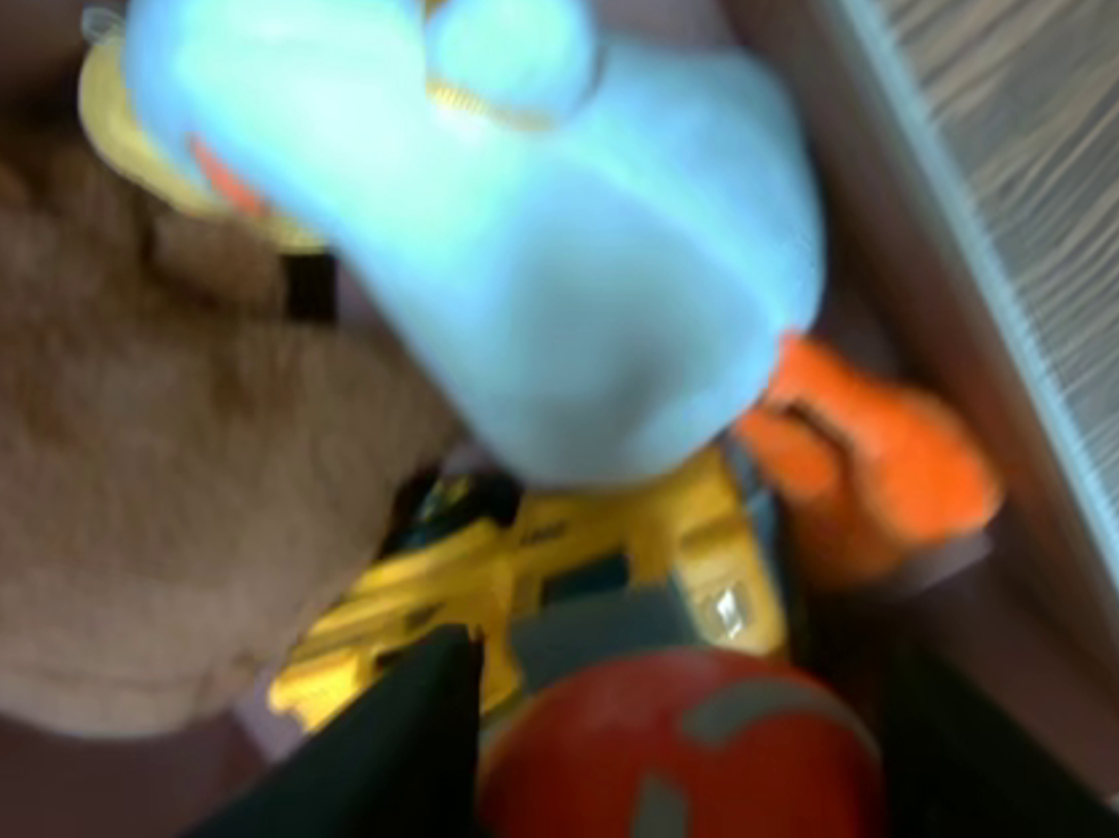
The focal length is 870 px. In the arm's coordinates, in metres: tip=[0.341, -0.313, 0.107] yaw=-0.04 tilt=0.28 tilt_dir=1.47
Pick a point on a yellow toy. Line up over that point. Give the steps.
Yellow toy: pixel (619, 571)
Going straight down, the gripper lands at: (681, 666)
Offset right in the image ≈ -0.010 m
Offset up in the image ≈ -0.014 m, ignoring height (the point only appears above the landing spot because of the viewpoint)
Image right, in the arm's axes = (cos(yaw), sin(yaw)) = (cos(-0.04), sin(-0.04)) = (0.999, -0.040)
Image up, in the arm's axes = (-sin(yaw), cos(yaw)) = (0.040, 0.999)
Move = offset right · image right + offset up · image up = -0.010 · (0.999, -0.040) + (-0.014) · (0.040, 0.999) = (-0.011, -0.014) m
Goal = tip + move = (0.341, -0.313) + (-0.011, -0.014) = (0.330, -0.327) m
Length of the move = √((-0.011)² + (-0.014)²) = 0.018 m
Already lined up (within 0.02 m)? 0.018 < 0.02, so yes
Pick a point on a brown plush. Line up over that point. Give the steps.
Brown plush: pixel (121, 451)
Going straight down, the gripper lands at: (681, 666)
Offset right in the image ≈ -0.082 m
Offset up in the image ≈ 0.014 m
Image right, in the arm's axes = (cos(yaw), sin(yaw)) = (cos(-0.04), sin(-0.04)) = (0.999, -0.040)
Image up, in the arm's axes = (-sin(yaw), cos(yaw)) = (0.040, 0.999)
Move = offset right · image right + offset up · image up = -0.082 · (0.999, -0.040) + 0.014 · (0.040, 0.999) = (-0.081, 0.017) m
Goal = tip + move = (0.341, -0.313) + (-0.081, 0.017) = (0.260, -0.296) m
Length of the move = √((-0.081)² + 0.017²) = 0.083 m
Already lined up (within 0.02 m)? 0.083 ≥ 0.02, so no
